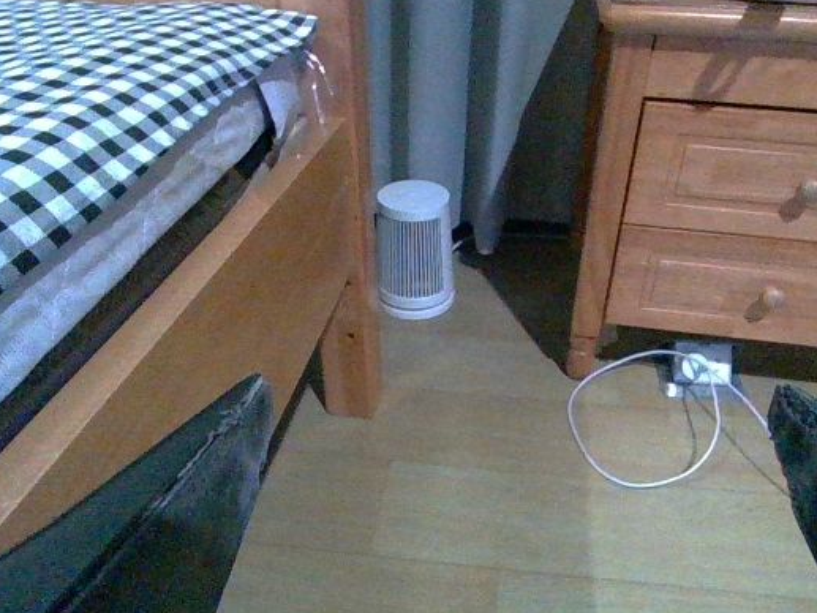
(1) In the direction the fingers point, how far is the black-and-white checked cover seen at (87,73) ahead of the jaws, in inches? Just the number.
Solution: 10.5
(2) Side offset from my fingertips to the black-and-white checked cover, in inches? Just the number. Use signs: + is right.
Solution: -8.3
